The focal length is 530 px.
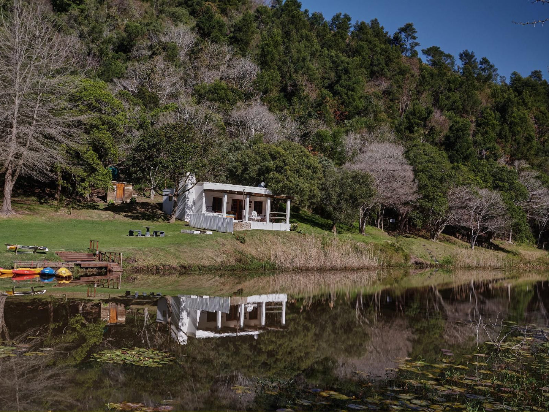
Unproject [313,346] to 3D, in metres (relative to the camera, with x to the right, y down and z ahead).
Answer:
(1.05, 3.78, 14.26)

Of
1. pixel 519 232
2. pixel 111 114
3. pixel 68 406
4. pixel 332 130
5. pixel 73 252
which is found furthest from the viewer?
pixel 332 130

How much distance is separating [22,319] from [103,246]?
1254 centimetres

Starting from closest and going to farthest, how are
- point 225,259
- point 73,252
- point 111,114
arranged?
1. point 73,252
2. point 225,259
3. point 111,114

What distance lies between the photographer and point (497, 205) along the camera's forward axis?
52.1 metres

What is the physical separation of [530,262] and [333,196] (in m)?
19.4

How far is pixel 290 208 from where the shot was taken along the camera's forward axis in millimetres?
50156

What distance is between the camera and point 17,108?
34.0 metres

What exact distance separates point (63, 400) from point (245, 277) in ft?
61.8

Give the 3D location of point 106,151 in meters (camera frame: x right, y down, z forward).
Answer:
(-12.87, -4.17, 40.59)

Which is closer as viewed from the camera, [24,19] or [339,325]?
[339,325]

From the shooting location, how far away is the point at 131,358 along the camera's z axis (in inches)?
443

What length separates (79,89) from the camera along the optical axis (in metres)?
41.0

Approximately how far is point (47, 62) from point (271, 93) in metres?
39.2

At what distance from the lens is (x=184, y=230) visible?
33.9 meters

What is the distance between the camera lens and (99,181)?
3862 cm

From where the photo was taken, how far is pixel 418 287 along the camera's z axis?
2902 cm

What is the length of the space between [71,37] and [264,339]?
185ft

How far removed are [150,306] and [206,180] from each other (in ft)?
96.0

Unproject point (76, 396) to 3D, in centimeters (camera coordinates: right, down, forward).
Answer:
(-339, 327, 910)

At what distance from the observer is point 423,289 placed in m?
28.5

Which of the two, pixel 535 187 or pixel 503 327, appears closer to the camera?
pixel 503 327

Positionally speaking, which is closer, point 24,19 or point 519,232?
point 24,19
